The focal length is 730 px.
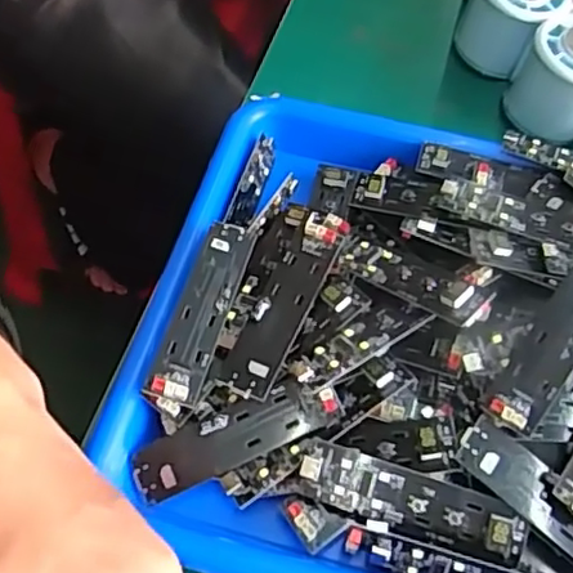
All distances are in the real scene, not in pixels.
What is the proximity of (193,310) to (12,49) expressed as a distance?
433 millimetres

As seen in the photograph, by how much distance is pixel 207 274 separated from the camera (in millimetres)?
349

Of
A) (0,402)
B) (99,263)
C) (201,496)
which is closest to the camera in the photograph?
(0,402)

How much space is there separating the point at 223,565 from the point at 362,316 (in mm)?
119

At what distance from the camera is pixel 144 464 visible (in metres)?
0.325

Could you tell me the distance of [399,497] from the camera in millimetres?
311

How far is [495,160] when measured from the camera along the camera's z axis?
0.398 m

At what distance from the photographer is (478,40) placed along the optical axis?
0.464 metres

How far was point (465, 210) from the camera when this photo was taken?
0.367 m

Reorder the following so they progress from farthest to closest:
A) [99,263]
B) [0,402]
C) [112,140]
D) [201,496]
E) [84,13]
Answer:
1. [99,263]
2. [112,140]
3. [84,13]
4. [201,496]
5. [0,402]

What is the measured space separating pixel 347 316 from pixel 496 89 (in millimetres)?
233

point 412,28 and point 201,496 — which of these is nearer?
point 201,496

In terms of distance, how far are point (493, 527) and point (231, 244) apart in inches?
6.62

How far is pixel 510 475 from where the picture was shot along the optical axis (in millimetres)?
310

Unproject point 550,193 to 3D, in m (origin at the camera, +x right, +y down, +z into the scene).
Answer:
(0.136, -0.048, 0.374)

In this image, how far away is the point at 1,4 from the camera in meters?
0.622

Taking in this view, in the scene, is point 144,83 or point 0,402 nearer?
point 0,402

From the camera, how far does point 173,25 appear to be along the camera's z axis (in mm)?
613

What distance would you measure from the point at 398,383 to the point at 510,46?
0.245m

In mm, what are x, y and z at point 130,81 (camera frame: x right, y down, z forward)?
(-135, -177, 616)

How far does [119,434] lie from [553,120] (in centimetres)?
30.5

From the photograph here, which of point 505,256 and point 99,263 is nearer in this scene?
point 505,256

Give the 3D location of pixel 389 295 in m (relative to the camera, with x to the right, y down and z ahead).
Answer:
(0.048, 0.004, 0.341)
